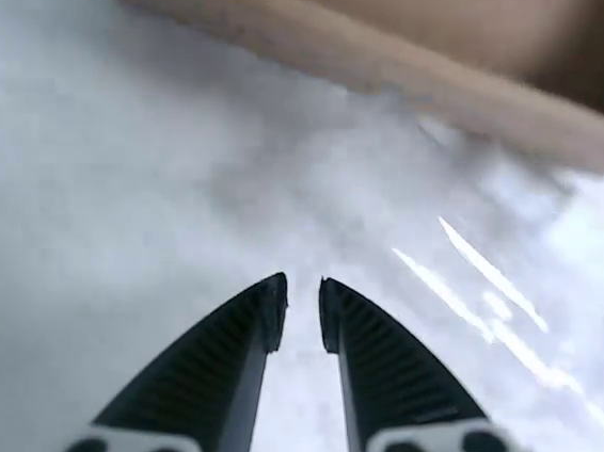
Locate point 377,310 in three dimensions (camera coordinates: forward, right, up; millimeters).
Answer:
(117, 19, -21)

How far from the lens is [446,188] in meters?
0.158

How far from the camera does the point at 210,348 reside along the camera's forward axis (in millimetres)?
104

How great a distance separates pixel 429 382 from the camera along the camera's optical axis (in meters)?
0.092

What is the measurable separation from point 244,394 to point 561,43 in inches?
5.88

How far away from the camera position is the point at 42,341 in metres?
0.164

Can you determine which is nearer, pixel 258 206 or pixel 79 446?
pixel 79 446

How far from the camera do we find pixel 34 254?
0.163 meters

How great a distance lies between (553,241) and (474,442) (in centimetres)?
10.4

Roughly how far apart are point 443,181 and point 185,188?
0.280 feet

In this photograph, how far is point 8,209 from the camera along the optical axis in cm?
16.2

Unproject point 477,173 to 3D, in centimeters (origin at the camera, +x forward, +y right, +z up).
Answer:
(15.7, 5.8, 1.7)

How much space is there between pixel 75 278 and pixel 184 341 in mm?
75

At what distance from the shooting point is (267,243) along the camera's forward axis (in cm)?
16.1

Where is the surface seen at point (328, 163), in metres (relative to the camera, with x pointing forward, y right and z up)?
(0.158, 0.009, 0.021)

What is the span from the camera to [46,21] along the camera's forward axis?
157mm

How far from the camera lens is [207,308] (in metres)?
0.162

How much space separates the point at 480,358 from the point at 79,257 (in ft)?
0.455

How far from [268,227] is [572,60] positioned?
0.380 ft

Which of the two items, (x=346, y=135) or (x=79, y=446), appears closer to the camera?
(x=79, y=446)

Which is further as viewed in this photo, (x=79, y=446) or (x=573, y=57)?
(x=573, y=57)
